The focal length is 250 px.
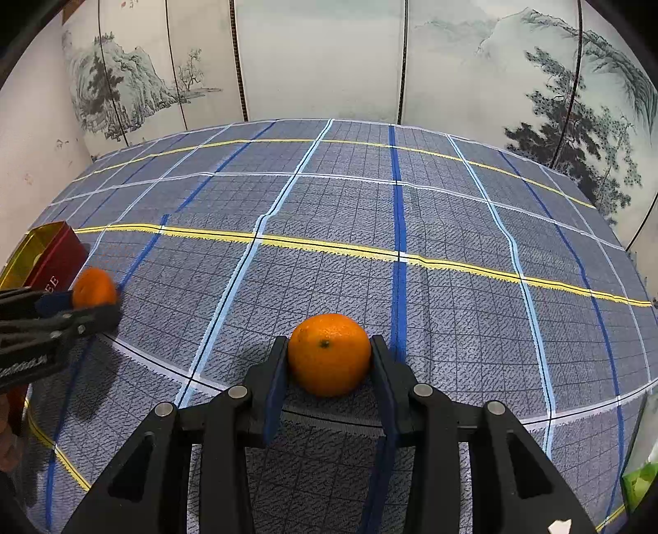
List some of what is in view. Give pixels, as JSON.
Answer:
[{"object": "painted screen", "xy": [329, 57]}]

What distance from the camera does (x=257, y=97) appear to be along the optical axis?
2.069ft

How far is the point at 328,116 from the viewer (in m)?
0.661

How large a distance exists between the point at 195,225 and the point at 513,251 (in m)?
0.277

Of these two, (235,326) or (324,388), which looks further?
(235,326)

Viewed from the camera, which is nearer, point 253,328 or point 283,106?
point 253,328

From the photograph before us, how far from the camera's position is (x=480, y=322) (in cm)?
13.3

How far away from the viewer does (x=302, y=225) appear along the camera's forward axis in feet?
0.626

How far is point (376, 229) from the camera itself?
18.7 centimetres

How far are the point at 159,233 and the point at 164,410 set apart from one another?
189mm

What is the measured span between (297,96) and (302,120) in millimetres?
360

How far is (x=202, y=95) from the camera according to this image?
706 mm

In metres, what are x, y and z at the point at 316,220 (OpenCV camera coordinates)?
(-0.008, -0.046, 0.195)

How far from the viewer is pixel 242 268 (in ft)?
0.541

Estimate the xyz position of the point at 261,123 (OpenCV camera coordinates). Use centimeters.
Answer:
(-12.2, -28.9, 39.7)

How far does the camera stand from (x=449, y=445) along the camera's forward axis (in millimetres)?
50

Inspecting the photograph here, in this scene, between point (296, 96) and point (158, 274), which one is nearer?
point (158, 274)
